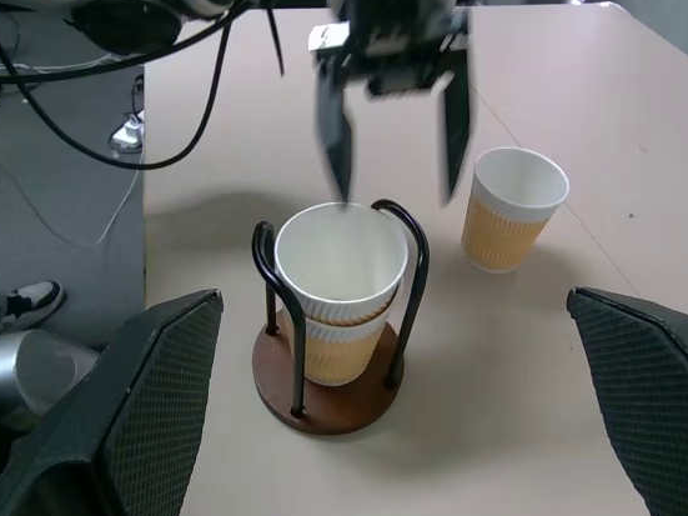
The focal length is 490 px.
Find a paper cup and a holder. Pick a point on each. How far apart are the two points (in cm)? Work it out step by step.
Paper cup: pixel (341, 254), depth ~ 29.5 cm
Holder: pixel (335, 410), depth ~ 31.8 cm
Gap across the image ~ 10.1 cm
Depth gap = 31.8 - 29.5 = 2.3 cm
Total distance = sqrt(gap across the image**2 + depth gap**2) = sqrt(10.1**2 + 2.3**2) = 10.4 cm
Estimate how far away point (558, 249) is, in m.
0.444
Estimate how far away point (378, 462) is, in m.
0.304
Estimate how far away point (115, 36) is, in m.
0.318
